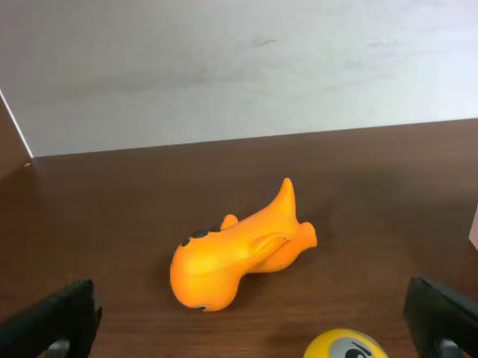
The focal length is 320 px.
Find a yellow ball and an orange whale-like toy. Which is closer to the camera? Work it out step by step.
Yellow ball: at (339, 343), depth ≈ 19.5 cm
Orange whale-like toy: at (257, 244), depth ≈ 28.2 cm
Compare the depths: 19.5 < 28.2
Closer: yellow ball
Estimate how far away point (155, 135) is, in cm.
64.9
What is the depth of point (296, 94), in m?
0.586
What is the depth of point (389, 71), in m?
0.553
